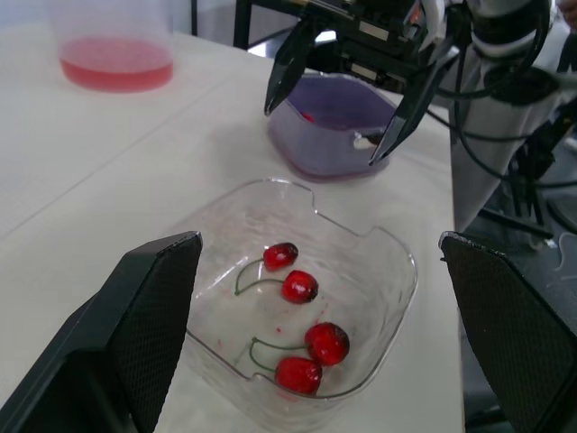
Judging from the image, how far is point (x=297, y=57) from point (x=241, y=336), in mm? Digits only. 209
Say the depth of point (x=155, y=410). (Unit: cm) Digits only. 6.9
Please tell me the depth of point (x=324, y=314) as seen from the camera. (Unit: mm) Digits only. 289
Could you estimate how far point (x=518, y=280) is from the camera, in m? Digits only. 0.068
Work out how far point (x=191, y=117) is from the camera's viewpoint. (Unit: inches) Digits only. 19.3
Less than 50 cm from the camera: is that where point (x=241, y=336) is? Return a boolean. True
